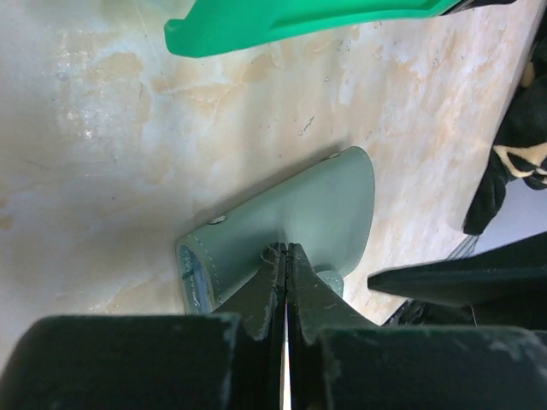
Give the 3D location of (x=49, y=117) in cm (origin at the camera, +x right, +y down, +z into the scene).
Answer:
(-5.0, -2.0, 8.4)

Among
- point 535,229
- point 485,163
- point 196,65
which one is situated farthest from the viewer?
point 535,229

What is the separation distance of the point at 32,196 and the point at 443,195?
39.0 cm

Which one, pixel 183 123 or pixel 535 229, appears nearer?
pixel 183 123

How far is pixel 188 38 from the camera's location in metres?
0.07

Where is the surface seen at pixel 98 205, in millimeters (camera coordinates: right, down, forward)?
(-47, 0, 101)

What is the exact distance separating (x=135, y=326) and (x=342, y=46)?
6.05 inches

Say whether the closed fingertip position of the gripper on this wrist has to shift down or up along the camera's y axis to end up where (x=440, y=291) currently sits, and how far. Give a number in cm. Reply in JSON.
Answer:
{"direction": "down", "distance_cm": 1.9}

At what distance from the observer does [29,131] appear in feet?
0.27

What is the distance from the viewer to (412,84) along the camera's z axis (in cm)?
22.9

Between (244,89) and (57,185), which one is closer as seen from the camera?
(57,185)

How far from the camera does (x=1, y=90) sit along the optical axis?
0.249 ft

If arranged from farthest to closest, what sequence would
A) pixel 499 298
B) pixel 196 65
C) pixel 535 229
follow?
1. pixel 535 229
2. pixel 499 298
3. pixel 196 65

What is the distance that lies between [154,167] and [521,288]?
0.516ft

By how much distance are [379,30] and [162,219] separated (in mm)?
137

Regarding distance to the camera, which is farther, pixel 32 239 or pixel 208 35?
pixel 32 239

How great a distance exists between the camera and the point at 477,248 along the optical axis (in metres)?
0.76

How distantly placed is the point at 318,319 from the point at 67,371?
5.3 centimetres

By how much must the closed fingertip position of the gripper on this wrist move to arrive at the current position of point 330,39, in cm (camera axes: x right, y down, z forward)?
(1.8, -8.7, 0.1)

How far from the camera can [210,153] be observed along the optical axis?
0.12 m

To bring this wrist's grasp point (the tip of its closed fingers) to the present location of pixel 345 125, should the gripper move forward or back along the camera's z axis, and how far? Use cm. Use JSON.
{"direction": "forward", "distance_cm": 3.5}

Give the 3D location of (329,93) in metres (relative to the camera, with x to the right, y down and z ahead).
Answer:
(0.025, -0.050, 0.164)

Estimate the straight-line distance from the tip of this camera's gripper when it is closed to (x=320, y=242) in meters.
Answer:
0.03

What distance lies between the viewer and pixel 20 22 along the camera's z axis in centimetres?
7.4

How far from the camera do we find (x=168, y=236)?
0.12 meters

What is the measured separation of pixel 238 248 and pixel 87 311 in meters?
0.05

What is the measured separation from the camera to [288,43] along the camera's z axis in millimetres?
133
